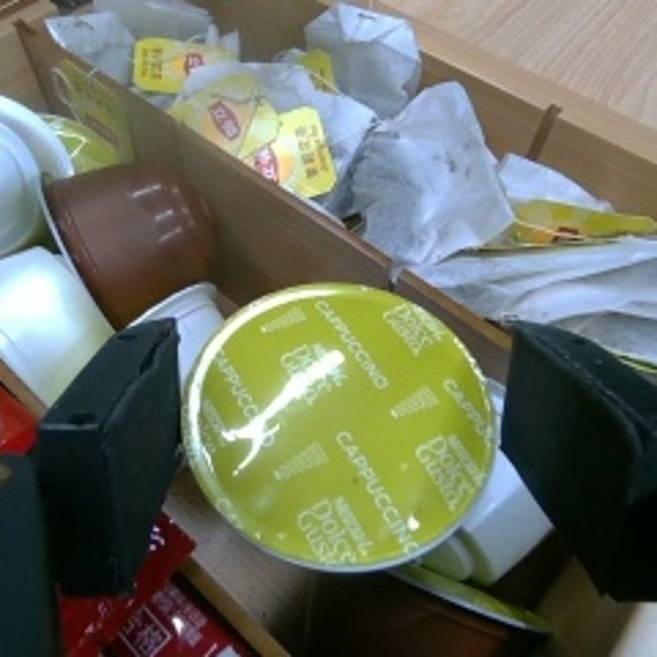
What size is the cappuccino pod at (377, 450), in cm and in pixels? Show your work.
Real size ≈ 4.6 cm
Edge pixels: (212, 341), (468, 511)
Size in pixels = √((468 − 212)² + (511 − 341)²) = 307 px
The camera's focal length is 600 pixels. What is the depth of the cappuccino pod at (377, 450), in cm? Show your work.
Distance from the camera = focal length × real size / size in pixels = 600 × 4.6 / 307 = 9.0 cm
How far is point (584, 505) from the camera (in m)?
0.072
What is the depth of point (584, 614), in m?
0.106
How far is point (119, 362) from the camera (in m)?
0.080
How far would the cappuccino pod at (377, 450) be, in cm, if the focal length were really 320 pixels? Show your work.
Distance from the camera = focal length × real size / size in pixels = 320 × 4.6 / 307 = 4.8 cm
